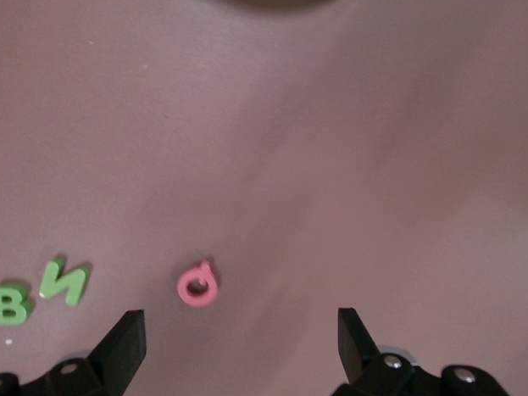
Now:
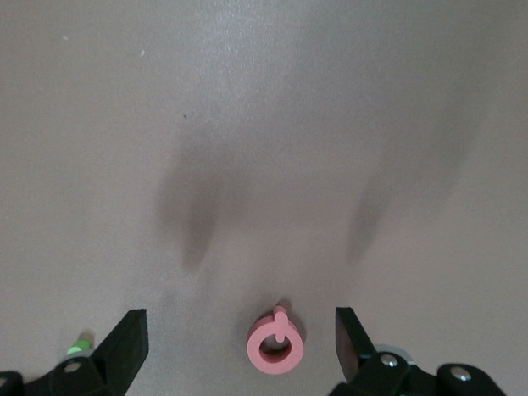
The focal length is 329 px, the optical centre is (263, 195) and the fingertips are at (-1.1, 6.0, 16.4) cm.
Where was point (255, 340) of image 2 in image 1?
[184, 281]
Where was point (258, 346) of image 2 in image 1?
[185, 285]
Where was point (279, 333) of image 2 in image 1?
[201, 278]
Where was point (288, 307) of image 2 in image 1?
[212, 261]
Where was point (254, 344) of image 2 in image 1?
[183, 283]
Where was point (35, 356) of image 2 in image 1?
[19, 263]
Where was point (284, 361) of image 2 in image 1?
[202, 298]
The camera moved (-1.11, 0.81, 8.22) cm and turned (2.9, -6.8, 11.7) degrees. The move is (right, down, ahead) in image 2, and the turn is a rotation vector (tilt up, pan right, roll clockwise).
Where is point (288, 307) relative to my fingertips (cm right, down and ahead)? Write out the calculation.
Match in image 1: (212, 261)
Lens distortion: small
With the camera's turn undone = (212, 261) rotated by (-2.9, 6.8, -11.7) degrees = (267, 283)
Disparity in y = 283 − 307 = -24 px
Pixels from centre = 283 − 195 = 88 px
Depth = (focal length × move down − pixels from centre × move ahead) / disparity = (329 × 0.81 − 88 × 8.22) / (-24) = (266.49 − 723.36) / (-24) = -456.87 / (-24) = 19.0 cm
Right of the camera = (x − centre x) × depth / focal length = (288 − 263) × 19.0 / 329 = 1.4 cm
Down from the camera = (y − centre y) × depth / focal length = (307 − 195) × 19.0 / 329 = 6.5 cm
From the fingertips = (right, down, depth) − fingertips = (1.4, 6.5, 19.0) − (-1.1, 6.0, 16.4) = (2.5, 0.5, 2.6) cm
Between the fingers? no
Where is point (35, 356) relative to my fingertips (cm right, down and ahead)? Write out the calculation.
Match in image 1: (19, 263)
Lens distortion: small
With the camera's turn undone = (19, 263) rotated by (-2.9, 6.8, -11.7) degrees = (90, 317)
Disparity in x = 90 − 35 = 55 px
Pixels from centre = 90 − 263 = -173 px
Depth = (focal length × move right − pixels from centre × move ahead) / disparity = (329 × (-1.11) − (-173) × 8.22) / 55 = (-365.19 − (-1422.06)) / 55 = 1056.87 / 55 = 19.2 cm
Right of the camera ≈ -13.4 cm
Down from the camera ≈ 9.6 cm
From the fingertips = (right, down, depth) − fingertips = (-13.4, 9.6, 19.2) − (-1.1, 6.0, 16.4) = (-12.3, 3.6, 2.8) cm
Between the fingers? no
